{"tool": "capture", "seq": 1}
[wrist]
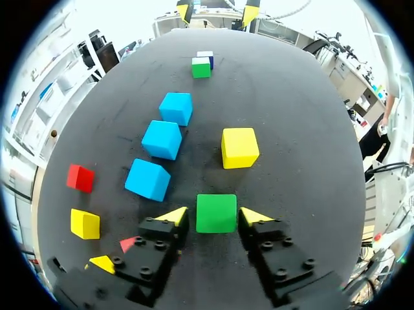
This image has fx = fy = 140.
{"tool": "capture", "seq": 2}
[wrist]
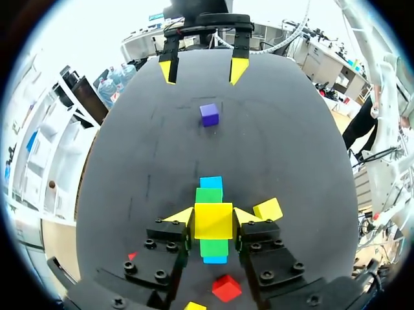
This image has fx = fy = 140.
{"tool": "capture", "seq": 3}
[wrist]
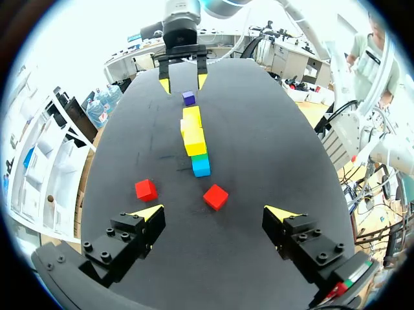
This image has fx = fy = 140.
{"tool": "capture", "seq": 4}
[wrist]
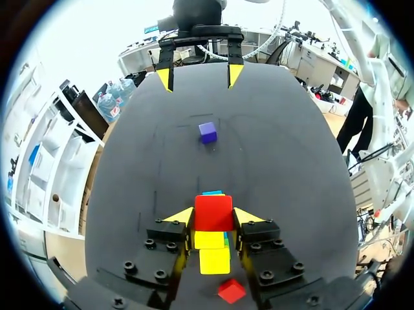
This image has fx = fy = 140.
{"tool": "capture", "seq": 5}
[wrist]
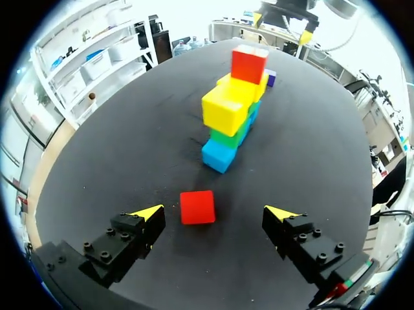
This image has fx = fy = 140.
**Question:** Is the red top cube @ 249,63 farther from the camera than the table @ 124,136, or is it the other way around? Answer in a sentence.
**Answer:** Measured from the camera, the farther of the red top cube @ 249,63 and the table @ 124,136 is the table.

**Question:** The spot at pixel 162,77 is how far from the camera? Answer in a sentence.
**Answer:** The camera is separated from the spot at pixel 162,77 by 28.2cm.

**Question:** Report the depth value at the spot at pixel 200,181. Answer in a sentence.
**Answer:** From the lens, the spot at pixel 200,181 is about 16.1cm away.

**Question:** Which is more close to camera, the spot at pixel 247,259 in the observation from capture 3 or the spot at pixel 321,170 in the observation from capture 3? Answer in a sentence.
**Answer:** Of the spot at pixel 247,259 in the observation from capture 3 and the spot at pixel 321,170 in the observation from capture 3, nearest the camera position is the spot at pixel 247,259 in the observation from capture 3.

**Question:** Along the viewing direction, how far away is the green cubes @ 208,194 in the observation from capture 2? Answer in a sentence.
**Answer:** The distance between the lens and the green cubes @ 208,194 in the observation from capture 2 is 15.0cm.

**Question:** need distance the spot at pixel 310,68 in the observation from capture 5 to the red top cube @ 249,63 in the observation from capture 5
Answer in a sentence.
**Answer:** distance from the spot at pixel 310,68 in the observation from capture 5 to the red top cube @ 249,63 in the observation from capture 5 is roughly 58.4cm

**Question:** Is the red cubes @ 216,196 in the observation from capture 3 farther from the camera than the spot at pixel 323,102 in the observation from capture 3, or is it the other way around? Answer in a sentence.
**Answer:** Out of the red cubes @ 216,196 in the observation from capture 3 and the spot at pixel 323,102 in the observation from capture 3, the one further from the camera is the spot at pixel 323,102 in the observation from capture 3.

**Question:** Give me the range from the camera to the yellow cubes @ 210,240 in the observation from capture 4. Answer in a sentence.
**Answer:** The depth at the yellow cubes @ 210,240 in the observation from capture 4 is 12.1cm.

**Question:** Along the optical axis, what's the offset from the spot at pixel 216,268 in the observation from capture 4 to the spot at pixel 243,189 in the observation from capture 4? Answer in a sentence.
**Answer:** Measured from the camera, the spot at pixel 243,189 in the observation from capture 4 sits behind the spot at pixel 216,268 in the observation from capture 4 by 13.2cm.

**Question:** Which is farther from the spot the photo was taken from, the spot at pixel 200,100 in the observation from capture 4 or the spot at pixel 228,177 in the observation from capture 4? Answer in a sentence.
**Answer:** Comparing the spot at pixel 200,100 in the observation from capture 4 with the spot at pixel 228,177 in the observation from capture 4, the object at greater depth is the spot at pixel 200,100 in the observation from capture 4.

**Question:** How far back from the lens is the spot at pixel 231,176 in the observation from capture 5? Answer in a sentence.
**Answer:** Judging by eye, the spot at pixel 231,176 in the observation from capture 5 is 16.4cm from the camera.

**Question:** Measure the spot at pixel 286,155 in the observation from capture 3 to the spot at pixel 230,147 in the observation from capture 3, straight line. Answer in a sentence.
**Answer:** The spot at pixel 230,147 in the observation from capture 3 lies at a distance from the spot at pixel 286,155 in the observation from capture 3 of about 13.5cm.

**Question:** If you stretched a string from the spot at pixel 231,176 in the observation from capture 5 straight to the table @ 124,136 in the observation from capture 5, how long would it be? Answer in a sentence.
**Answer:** The estimated distance from the table @ 124,136 in the observation from capture 5 to the spot at pixel 231,176 in the observation from capture 5 is 18.8cm.

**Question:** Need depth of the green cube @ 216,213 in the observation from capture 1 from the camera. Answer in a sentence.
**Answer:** Judging by eye, the green cube @ 216,213 in the observation from capture 1 is 9.2cm from the camera.

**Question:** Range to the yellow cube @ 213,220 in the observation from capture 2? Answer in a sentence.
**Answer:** From the lens, the yellow cube @ 213,220 in the observation from capture 2 is about 10.2cm away.

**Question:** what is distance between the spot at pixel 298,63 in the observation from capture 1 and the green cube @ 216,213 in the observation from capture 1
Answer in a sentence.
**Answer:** The real-world distance between the spot at pixel 298,63 in the observation from capture 1 and the green cube @ 216,213 in the observation from capture 1 is approximately 44.6cm.

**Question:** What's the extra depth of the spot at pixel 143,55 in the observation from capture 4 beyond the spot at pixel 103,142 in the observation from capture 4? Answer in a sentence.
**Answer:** Behind the spot at pixel 103,142 in the observation from capture 4, at a greater camera distance, sits the spot at pixel 143,55 in the observation from capture 4, by 77.6cm.

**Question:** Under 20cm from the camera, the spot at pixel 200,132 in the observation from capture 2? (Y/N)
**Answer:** N

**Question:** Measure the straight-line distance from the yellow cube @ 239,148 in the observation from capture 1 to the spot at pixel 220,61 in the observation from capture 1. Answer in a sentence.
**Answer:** Taking depth into account, the yellow cube @ 239,148 in the observation from capture 1 and the spot at pixel 220,61 in the observation from capture 1 are 23.4cm apart.

